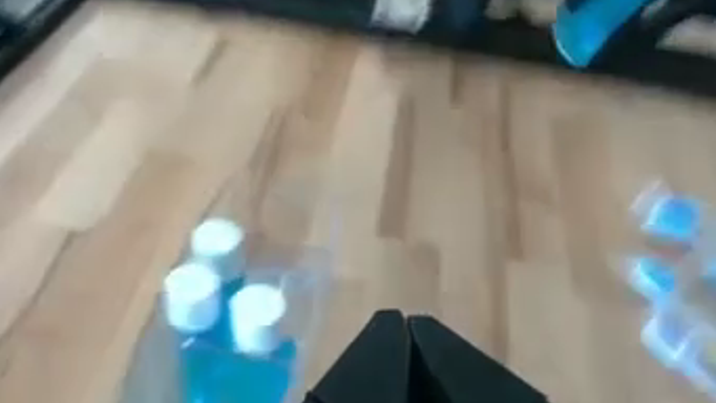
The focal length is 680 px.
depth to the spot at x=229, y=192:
48 cm
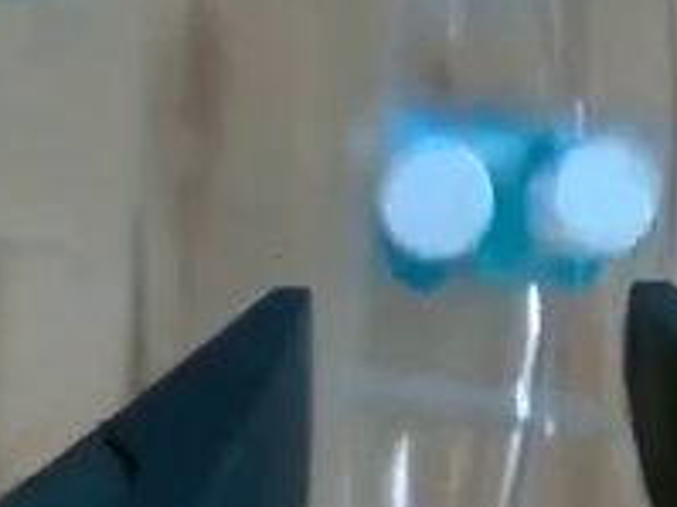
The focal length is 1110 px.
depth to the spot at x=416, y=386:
31 cm
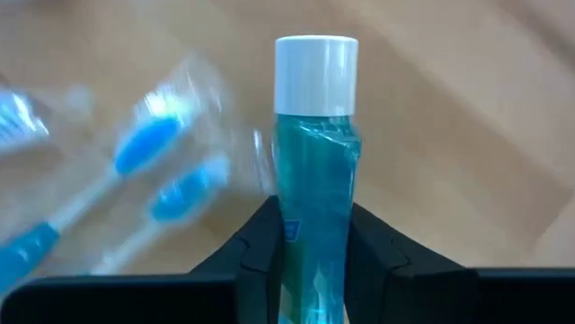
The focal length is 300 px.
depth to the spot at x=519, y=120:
12 cm
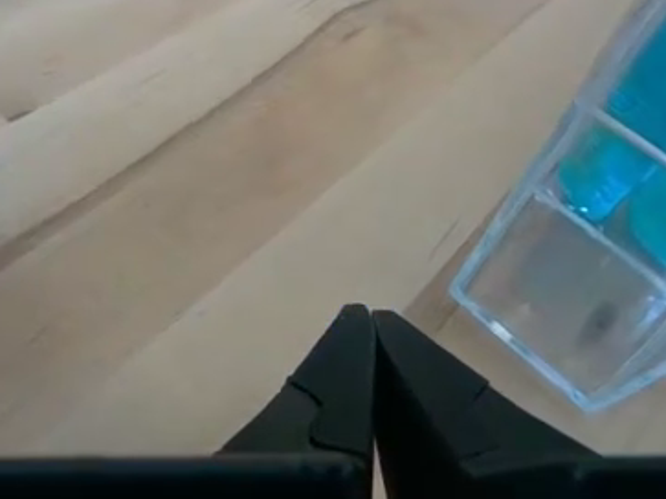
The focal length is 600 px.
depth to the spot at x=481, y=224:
20 cm
